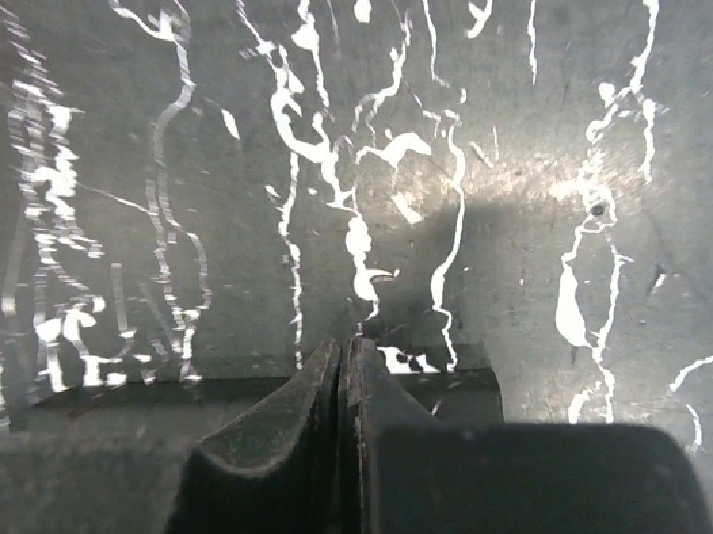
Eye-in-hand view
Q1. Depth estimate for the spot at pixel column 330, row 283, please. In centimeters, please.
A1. 18.9 cm or so.

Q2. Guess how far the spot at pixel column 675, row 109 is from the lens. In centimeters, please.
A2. 16.5 cm.

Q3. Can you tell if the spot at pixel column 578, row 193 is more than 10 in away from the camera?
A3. nope

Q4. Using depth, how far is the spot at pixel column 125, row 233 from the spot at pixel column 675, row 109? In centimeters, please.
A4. roughly 19.3 cm

